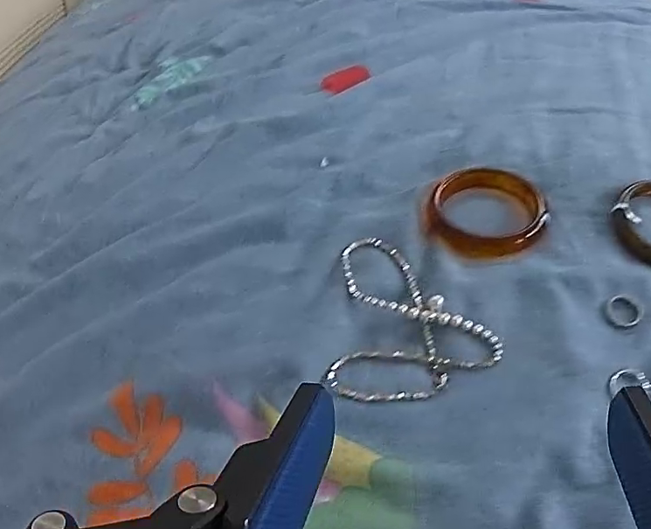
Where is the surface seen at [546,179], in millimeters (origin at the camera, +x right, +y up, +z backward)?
(149, 58, -340)

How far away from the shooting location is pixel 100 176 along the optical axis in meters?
0.41

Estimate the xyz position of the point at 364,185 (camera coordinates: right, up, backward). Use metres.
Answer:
(0.025, 0.052, -0.354)

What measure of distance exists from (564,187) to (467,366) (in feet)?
0.51

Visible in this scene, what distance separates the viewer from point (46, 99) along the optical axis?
1.766 ft

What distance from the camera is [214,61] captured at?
1.701ft

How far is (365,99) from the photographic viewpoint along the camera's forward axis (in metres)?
0.43

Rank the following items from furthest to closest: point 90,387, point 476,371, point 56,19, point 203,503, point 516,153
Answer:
point 56,19, point 516,153, point 90,387, point 476,371, point 203,503

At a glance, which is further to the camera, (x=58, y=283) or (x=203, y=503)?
(x=58, y=283)

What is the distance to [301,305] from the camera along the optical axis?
0.29 meters

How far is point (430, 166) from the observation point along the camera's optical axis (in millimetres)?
363

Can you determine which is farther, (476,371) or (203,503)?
(476,371)

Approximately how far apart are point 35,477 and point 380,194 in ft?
0.90

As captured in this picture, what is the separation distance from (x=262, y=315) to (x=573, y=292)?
0.567 feet

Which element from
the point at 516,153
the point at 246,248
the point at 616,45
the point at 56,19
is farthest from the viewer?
the point at 56,19

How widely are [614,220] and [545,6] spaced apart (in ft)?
1.30

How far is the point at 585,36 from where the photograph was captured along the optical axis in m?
0.51

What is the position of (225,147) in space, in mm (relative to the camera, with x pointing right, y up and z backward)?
(-80, 88, -404)

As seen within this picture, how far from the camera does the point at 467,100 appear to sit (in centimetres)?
41.6

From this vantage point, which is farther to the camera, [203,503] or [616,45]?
[616,45]

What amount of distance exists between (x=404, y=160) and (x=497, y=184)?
6.9 centimetres

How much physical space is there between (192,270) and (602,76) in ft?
1.30

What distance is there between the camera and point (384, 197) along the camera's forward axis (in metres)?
0.34
